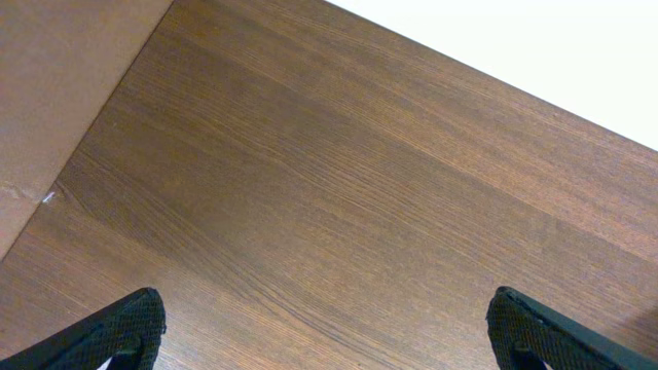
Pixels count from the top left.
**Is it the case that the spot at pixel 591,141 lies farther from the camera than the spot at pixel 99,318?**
yes

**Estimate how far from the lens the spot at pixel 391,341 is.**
411 millimetres

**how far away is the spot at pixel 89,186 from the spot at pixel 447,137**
487 millimetres

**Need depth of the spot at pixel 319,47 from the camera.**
479 millimetres

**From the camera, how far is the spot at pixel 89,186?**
442 millimetres

